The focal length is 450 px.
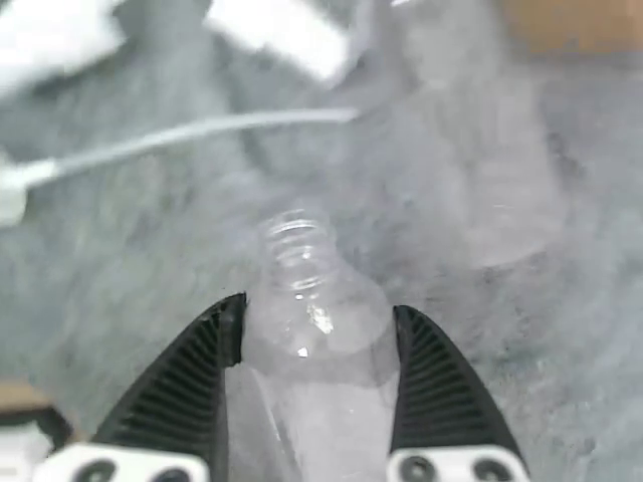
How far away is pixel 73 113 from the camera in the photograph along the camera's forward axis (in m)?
0.14

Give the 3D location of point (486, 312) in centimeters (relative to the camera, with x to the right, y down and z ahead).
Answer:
(6.4, 2.9, 18.6)

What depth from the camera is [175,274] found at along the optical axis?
0.16 metres

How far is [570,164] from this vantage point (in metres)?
0.17

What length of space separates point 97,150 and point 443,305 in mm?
137

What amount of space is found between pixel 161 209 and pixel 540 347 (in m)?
0.16

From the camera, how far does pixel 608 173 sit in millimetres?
174

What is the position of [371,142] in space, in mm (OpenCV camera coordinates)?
(14, -35, 158)

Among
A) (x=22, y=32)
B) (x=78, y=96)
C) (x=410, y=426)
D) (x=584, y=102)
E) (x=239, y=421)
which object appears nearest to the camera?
(x=410, y=426)

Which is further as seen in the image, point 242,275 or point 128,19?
point 242,275

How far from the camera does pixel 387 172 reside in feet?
0.53

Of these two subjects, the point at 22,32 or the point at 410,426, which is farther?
the point at 22,32

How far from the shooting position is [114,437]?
8.0cm

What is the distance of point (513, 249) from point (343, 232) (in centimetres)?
6.9

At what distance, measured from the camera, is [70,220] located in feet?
0.50

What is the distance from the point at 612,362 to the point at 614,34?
148 millimetres

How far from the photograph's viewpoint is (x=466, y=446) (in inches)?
3.25

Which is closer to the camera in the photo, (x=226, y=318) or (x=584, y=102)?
(x=226, y=318)

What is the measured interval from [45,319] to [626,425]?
0.833 feet

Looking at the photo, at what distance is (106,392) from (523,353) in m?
0.17

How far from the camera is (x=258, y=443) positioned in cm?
18.9

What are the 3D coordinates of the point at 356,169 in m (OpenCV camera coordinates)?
(0.009, -0.026, 0.160)

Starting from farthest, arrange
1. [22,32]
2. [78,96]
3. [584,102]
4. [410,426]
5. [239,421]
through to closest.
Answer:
[239,421]
[584,102]
[78,96]
[22,32]
[410,426]
